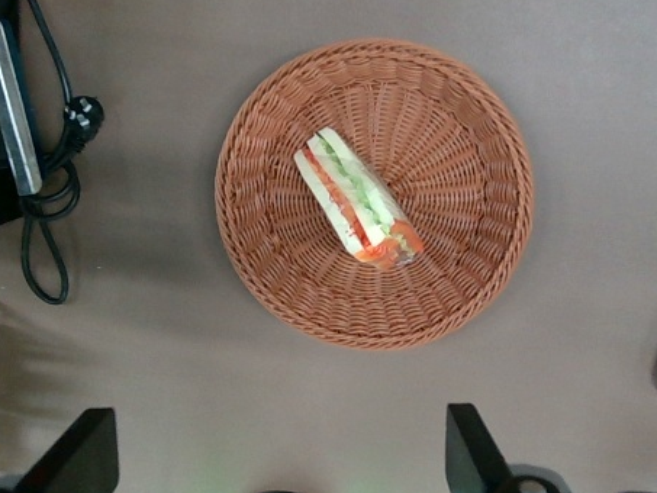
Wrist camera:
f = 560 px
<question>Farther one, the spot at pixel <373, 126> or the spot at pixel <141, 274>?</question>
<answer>The more distant is the spot at pixel <141, 274>.</answer>
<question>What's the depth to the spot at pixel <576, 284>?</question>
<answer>578 mm.</answer>
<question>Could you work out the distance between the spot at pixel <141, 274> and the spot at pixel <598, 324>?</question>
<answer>roughly 495 mm</answer>
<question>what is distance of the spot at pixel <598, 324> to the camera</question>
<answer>Depth: 588 mm.</answer>
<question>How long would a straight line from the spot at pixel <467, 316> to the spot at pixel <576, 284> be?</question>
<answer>My estimate is 134 mm.</answer>
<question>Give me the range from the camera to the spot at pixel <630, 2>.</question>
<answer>About 490 mm.</answer>
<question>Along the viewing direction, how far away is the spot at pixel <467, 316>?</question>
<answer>540 mm or so.</answer>
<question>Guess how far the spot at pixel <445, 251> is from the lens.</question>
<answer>It's roughly 564 mm from the lens.</answer>
